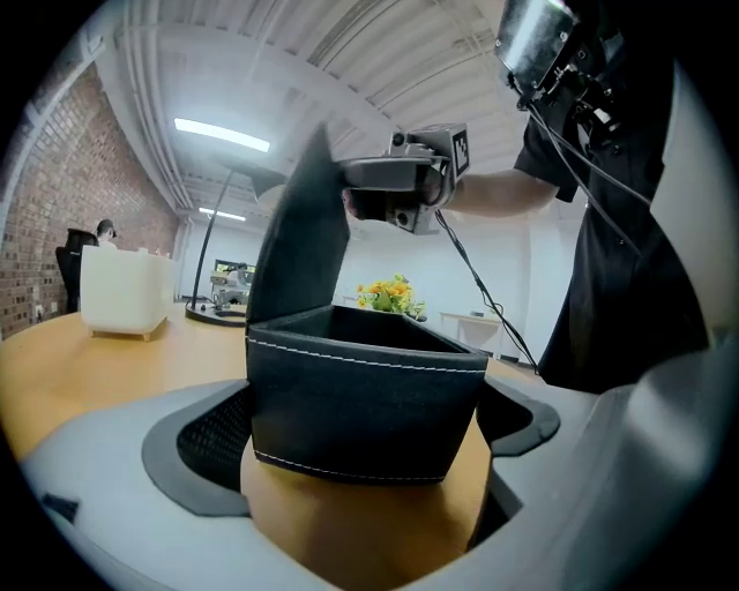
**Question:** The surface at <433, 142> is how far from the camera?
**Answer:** 0.5 ft.

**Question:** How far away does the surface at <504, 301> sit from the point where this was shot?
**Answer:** 9.1 ft.

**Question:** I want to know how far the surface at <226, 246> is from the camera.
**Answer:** 14.3 ft.

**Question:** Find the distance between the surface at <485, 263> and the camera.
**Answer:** 10.0 ft.

